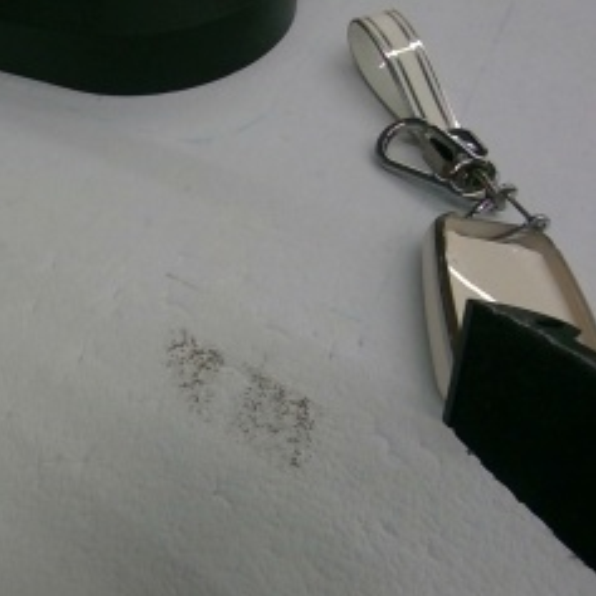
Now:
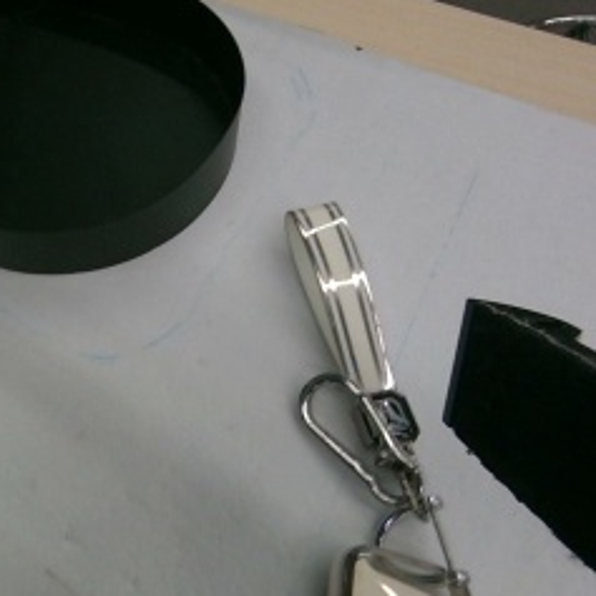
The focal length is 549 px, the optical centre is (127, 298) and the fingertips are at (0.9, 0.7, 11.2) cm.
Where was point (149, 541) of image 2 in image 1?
[256, 250]
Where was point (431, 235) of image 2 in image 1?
[476, 44]
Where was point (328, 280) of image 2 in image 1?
[390, 50]
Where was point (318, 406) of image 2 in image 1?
[394, 148]
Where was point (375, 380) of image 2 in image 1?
[443, 123]
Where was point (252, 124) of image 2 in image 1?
out of view
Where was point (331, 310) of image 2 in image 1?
[395, 71]
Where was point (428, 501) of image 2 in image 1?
[504, 187]
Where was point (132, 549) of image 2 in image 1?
[241, 256]
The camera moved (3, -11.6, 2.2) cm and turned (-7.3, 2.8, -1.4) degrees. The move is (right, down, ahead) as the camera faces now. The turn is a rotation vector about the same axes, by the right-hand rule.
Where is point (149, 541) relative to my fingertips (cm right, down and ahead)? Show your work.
Same point in image 1: (256, 250)
Lens distortion: small
Corrected for the turn = (256, 250) rotated by (7.3, -2.8, 1.4) degrees = (232, 182)
Disparity in y = 182 - 541 = -359 px
Pixels from centre = 182 - 298 = -116 px
Depth = (focal length · move down - pixels from centre · move ahead) / disparity = (549 · (-11.6) - (-116) · 2.2) / (-359) = (-6368.4 - (-255.2)) / (-359) = -6113.2 / (-359) = 17.0 cm
Right of the camera = (x - centre x) · depth / focal length = (149 - 127) · 17.0 / 549 = 0.7 cm
Down from the camera = (y - centre y) · depth / focal length = (541 - 298) · 17.0 / 549 = 7.5 cm
Offset = (right, down, depth) - fingertips = (0.7, 7.5, 17.0) - (0.9, 0.7, 11.2) = (-0.2, 6.8, 5.8) cm
Between the fingers? no
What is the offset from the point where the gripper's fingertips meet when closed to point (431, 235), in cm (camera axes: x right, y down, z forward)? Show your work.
Same point in image 1: (476, 44)
Lens distortion: small
Corrected for the turn = (476, 44) rotated by (7.3, -2.8, 1.4) degrees = (469, -28)
Disparity in y = -28 - 235 = -263 px
Pixels from centre = -28 - 298 = -326 px
Depth = (focal length · move down - pixels from centre · move ahead) / disparity = (549 · (-11.6) - (-326) · 2.2) / (-263) = (-6368.4 - (-717.2)) / (-263) = -5651.2 / (-263) = 21.5 cm
Right of the camera = (x - centre x) · depth / focal length = (431 - 127) · 21.5 / 549 = 11.9 cm
Down from the camera = (y - centre y) · depth / focal length = (235 - 298) · 21.5 / 549 = -2.5 cm
Offset = (right, down, depth) - fingertips = (11.9, -2.5, 21.5) - (0.9, 0.7, 11.2) = (11.0, -3.2, 10.3) cm
Between the fingers? no
